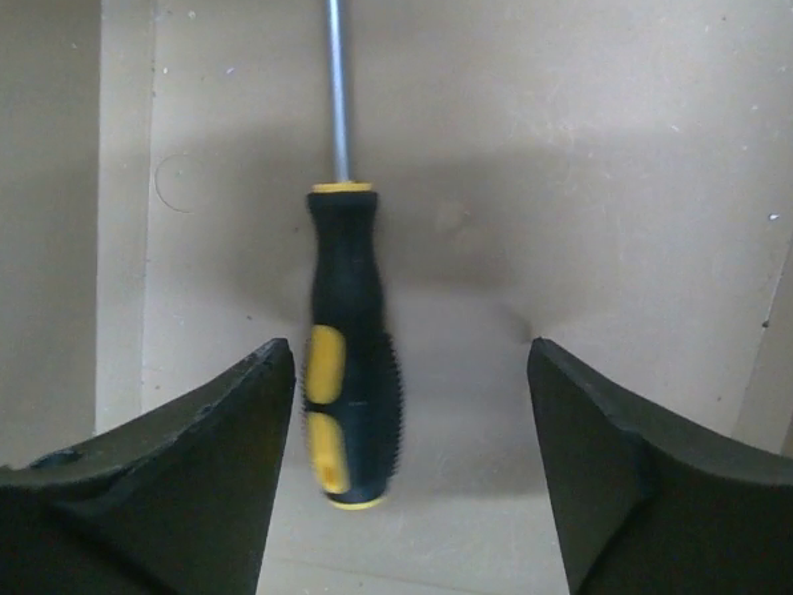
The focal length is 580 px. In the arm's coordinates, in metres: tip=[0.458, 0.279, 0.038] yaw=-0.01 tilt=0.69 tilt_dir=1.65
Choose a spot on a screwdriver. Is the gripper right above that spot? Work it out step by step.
Screwdriver: pixel (349, 342)
Spot straight below the gripper: (417, 336)
Gap right in the picture ≈ -0.018 m
Gap up in the picture ≈ 0.001 m
Picture right, in the arm's axes = (cos(yaw), sin(yaw)) = (cos(-0.01), sin(-0.01)) = (1.000, -0.010)
Picture up, in the arm's axes = (-sin(yaw), cos(yaw)) = (0.010, 1.000)
Move = gap right × picture right + gap up × picture up = -0.018 × (1.000, -0.010) + 0.001 × (0.010, 1.000) = (-0.018, 0.001) m
Goal = tip + move = (0.458, 0.279) + (-0.018, 0.001) = (0.440, 0.280) m
Length of the move = √((-0.018)² + 0.001²) = 0.018 m
Lined up (within 0.02 m)? 0.018 < 0.02, so yes
